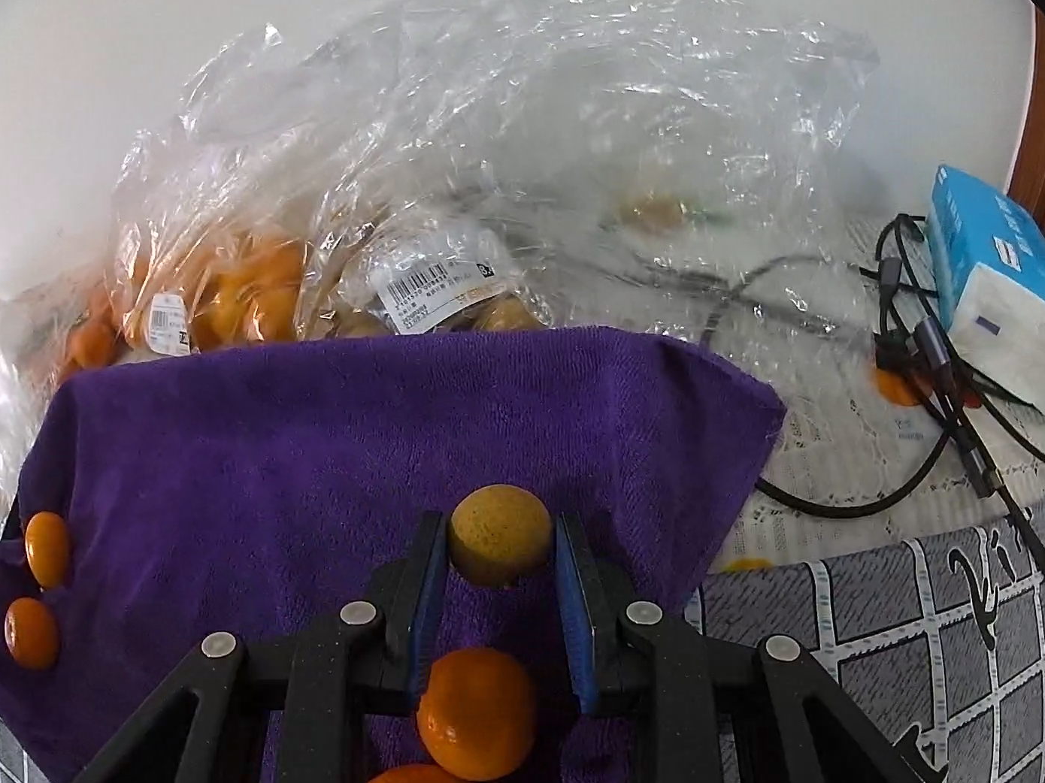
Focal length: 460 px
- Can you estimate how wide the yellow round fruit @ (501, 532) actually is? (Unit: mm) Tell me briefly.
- 26 mm
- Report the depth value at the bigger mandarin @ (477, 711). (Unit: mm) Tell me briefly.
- Maybe 89 mm.
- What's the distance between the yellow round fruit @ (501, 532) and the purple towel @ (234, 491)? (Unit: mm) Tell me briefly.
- approx 127 mm
